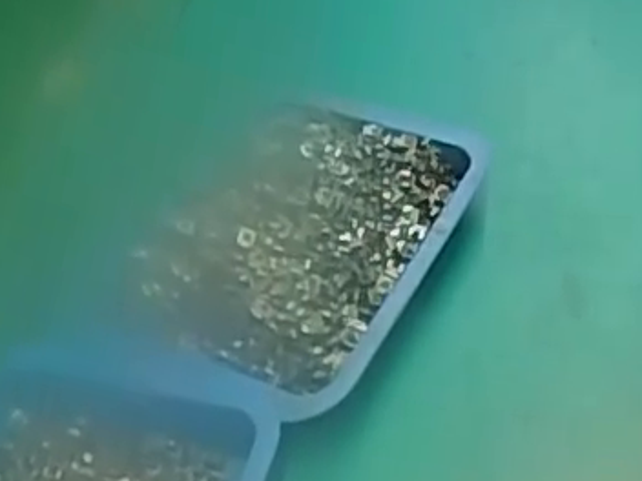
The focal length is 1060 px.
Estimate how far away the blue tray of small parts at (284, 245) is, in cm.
41.6
